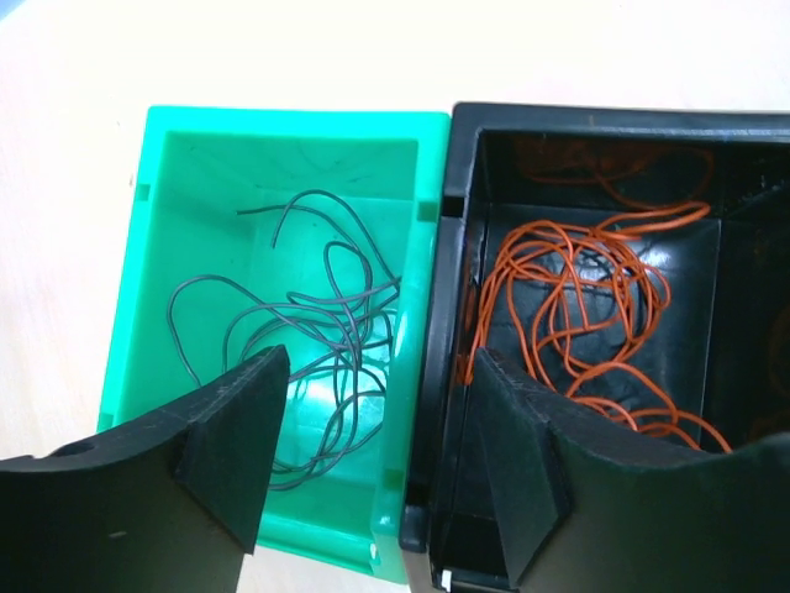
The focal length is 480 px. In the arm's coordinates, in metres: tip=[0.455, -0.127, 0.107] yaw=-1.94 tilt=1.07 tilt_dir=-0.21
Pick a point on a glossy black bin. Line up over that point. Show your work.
Glossy black bin: at (717, 352)
Where the gripper would land: (387, 357)
Gap right in the picture ≈ 0.117 m
Gap up in the picture ≈ 0.001 m
Picture right, in the arm's axes = (cos(yaw), sin(yaw)) = (cos(-1.94), sin(-1.94)) = (-0.361, -0.933)
Picture up, in the arm's axes = (-sin(yaw), cos(yaw)) = (0.933, -0.361)
Move = gap right × picture right + gap up × picture up = 0.117 × (-0.361, -0.933) + 0.001 × (0.933, -0.361) = (-0.041, -0.110) m
New position = tip + move = (0.455, -0.127) + (-0.041, -0.110) = (0.414, -0.237) m
Distance to move = √((-0.041)² + (-0.110)²) = 0.117 m
Lined up to begin with (within 0.02 m)? 0.117 ≥ 0.02, so no
